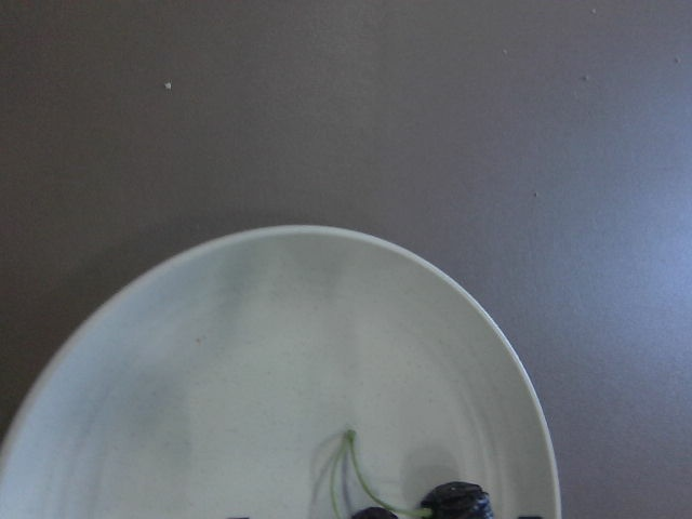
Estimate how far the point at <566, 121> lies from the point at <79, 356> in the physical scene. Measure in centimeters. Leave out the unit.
27.1
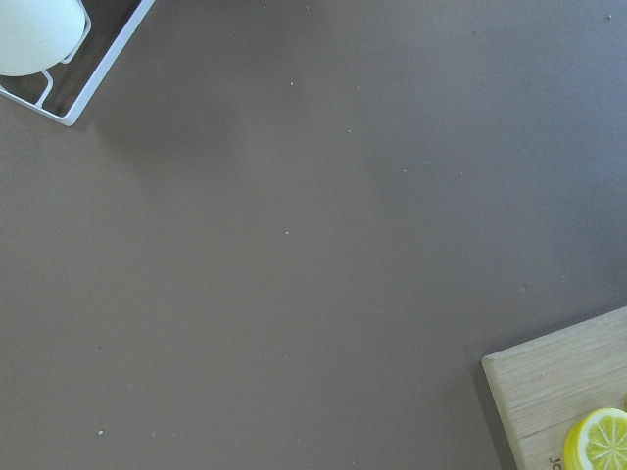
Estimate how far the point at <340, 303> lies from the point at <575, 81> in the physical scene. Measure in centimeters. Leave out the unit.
30.9
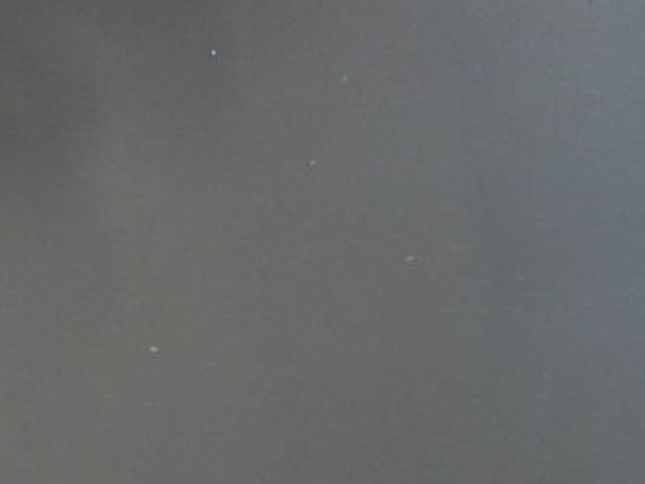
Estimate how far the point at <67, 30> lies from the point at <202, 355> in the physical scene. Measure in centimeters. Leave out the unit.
15.2
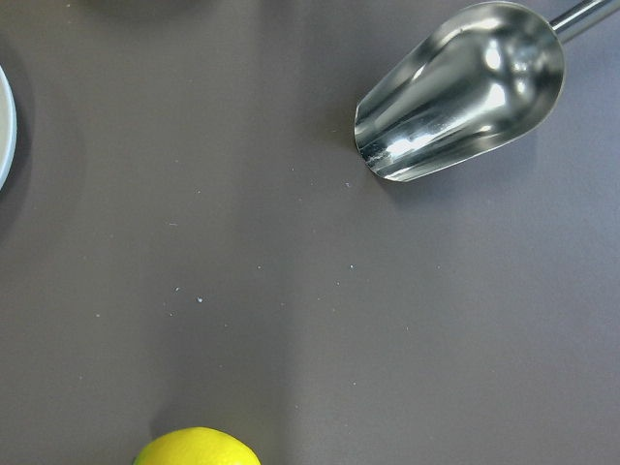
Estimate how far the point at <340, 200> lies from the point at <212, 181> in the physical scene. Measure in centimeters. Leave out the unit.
10.1
